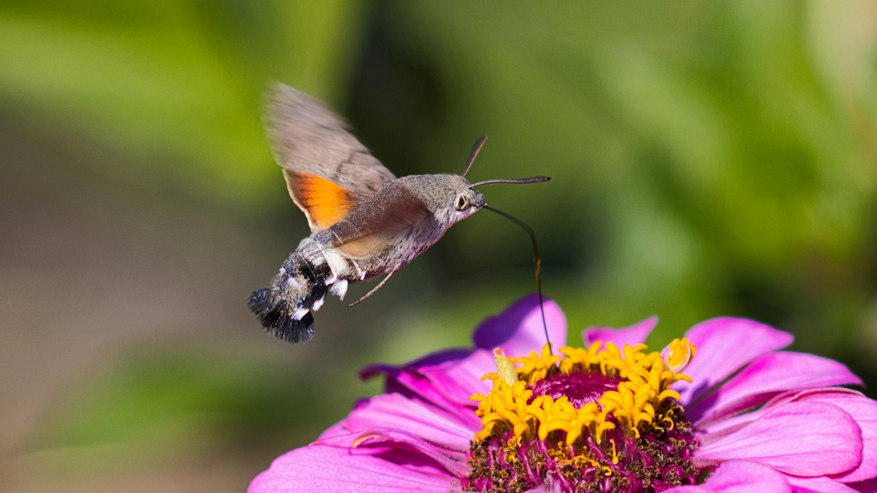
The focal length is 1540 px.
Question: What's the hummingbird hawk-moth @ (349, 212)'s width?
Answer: It measures about 1.7 inches.

